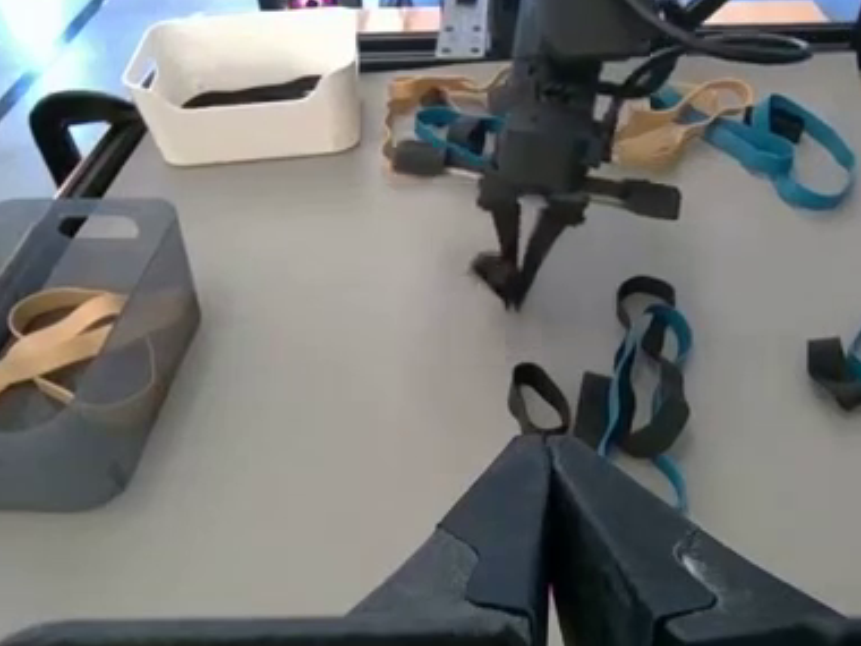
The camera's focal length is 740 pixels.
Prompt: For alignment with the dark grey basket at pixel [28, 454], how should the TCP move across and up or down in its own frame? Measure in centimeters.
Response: 23.4 cm left; 12.0 cm down

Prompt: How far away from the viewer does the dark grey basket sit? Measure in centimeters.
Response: 36.3 cm

